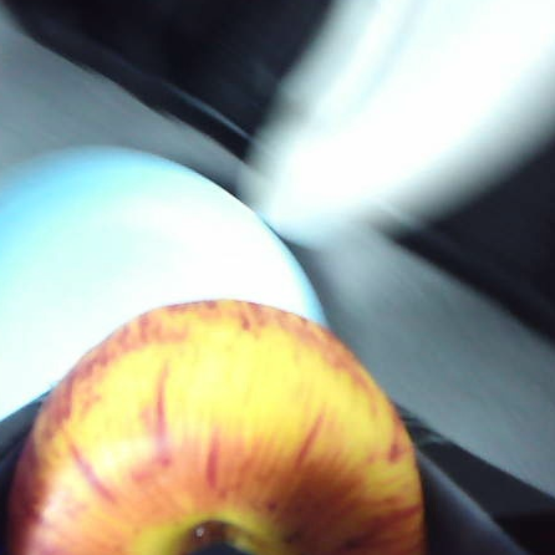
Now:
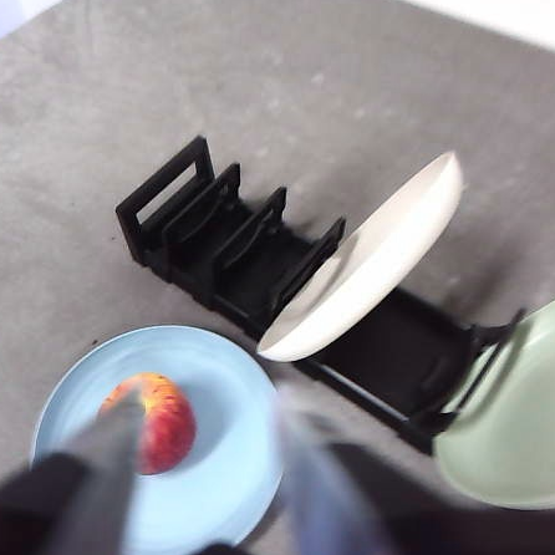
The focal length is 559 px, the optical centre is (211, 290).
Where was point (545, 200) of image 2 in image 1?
out of view
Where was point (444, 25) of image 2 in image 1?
out of view
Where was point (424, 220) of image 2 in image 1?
out of view
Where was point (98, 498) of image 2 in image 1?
on the gripper
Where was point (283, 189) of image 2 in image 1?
out of view
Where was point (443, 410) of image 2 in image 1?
out of view
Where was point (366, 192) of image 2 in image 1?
out of view
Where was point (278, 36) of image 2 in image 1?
out of view
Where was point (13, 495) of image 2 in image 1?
on the gripper
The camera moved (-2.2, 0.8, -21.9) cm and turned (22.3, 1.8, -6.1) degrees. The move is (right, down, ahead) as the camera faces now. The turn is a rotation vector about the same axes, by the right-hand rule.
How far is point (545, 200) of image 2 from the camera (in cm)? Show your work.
Same point in image 1: out of view, so can't triangulate
Estimated depth ≈ 55.6 cm
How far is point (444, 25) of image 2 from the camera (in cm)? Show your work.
Same point in image 1: out of view, so can't triangulate
Estimated depth ≈ 72.1 cm
